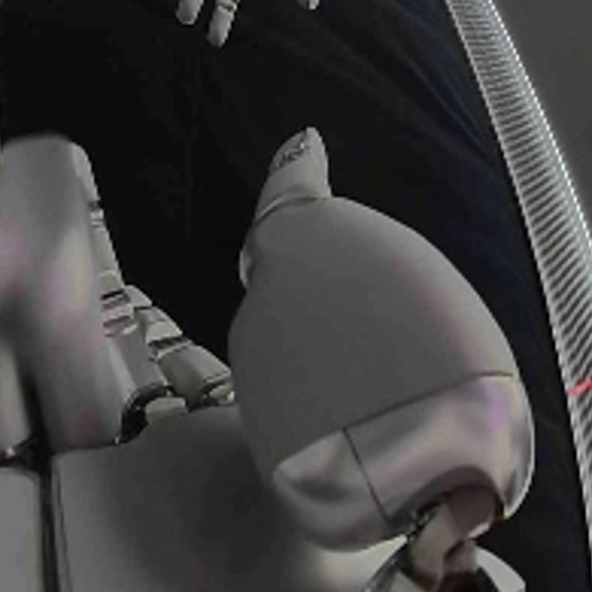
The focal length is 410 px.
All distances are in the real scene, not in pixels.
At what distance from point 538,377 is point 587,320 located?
23.4 cm

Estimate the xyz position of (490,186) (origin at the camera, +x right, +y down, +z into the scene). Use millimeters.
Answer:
(686, -277, 1329)

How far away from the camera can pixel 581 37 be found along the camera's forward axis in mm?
1199

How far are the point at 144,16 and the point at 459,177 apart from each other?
101.0 centimetres

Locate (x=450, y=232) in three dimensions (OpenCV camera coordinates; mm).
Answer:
(440, -130, 1119)

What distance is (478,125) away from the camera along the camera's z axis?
1440mm

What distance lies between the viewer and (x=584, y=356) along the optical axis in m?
1.149

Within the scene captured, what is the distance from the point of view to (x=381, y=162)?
1.052 metres

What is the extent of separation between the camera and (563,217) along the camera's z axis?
1255 mm

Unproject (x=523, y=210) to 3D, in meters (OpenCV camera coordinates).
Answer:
(0.855, -0.214, 1.397)

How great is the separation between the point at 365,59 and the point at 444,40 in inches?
25.94

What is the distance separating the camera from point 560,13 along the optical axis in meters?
1.272

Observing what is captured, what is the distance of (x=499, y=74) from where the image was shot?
1509mm

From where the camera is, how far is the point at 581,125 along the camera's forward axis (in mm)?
1213

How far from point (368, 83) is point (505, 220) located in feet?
2.012

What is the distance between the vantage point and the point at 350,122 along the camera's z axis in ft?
3.393
